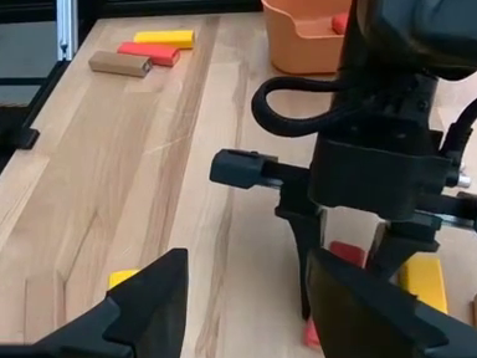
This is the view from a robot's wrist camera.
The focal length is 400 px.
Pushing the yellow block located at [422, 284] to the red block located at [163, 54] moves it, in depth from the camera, farther
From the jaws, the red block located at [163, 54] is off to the left as seen in the photo.
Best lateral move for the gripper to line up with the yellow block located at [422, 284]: right.
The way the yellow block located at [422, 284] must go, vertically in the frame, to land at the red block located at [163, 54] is up.
